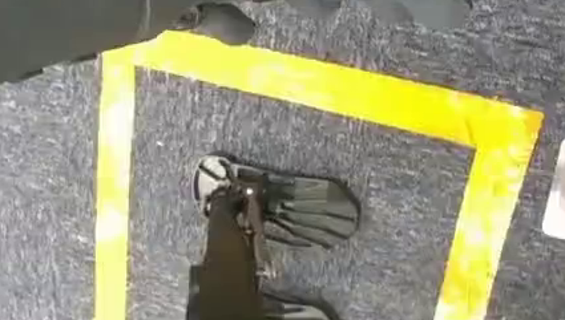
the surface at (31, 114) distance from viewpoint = 80.9 cm
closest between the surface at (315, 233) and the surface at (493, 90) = the surface at (493, 90)
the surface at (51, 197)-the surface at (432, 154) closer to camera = the surface at (432, 154)
